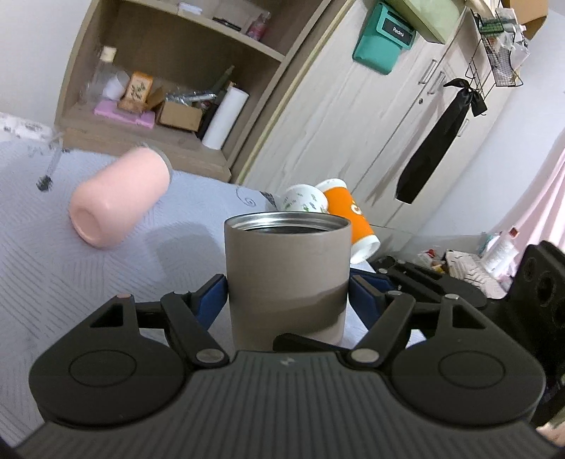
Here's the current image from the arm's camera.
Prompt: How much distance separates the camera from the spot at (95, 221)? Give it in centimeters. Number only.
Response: 16.2

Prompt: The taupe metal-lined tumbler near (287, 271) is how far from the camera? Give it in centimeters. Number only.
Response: 11.2

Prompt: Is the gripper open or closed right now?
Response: It is closed around a tumbler.

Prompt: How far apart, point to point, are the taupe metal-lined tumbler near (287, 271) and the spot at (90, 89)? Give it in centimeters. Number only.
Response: 73.6

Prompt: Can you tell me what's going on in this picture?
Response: A black gripper is holding a taupe tumbler over a table with a few other cups lying on it, with a wooden shelf and white cabinets behind.

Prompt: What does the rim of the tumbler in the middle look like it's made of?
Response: Shiny metal, likely stainless steel.

